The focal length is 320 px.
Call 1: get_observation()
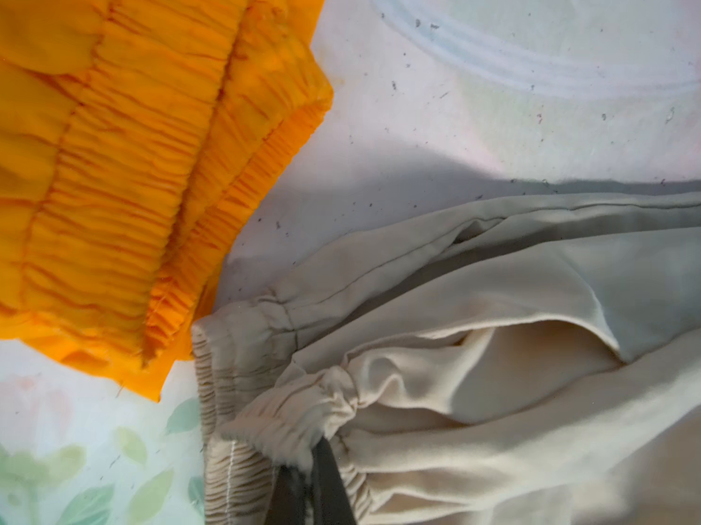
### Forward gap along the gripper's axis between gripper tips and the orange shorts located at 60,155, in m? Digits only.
0.04

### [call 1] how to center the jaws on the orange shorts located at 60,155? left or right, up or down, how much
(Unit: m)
left 0.08, up 0.07

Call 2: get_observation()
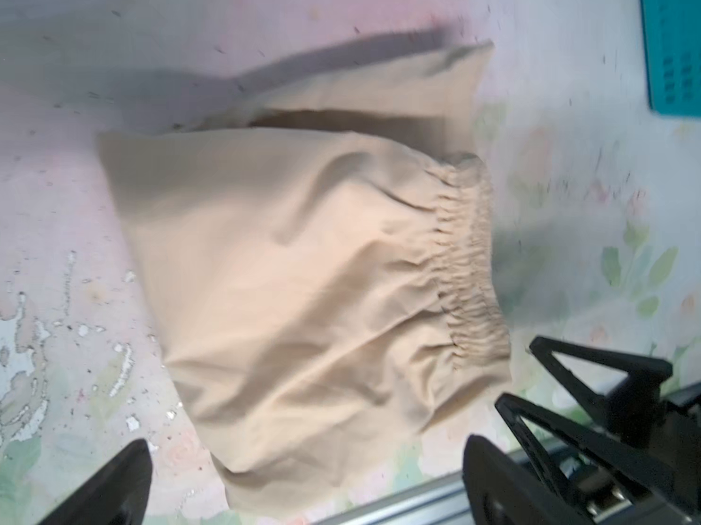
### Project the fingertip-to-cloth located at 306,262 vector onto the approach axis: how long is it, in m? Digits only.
0.12

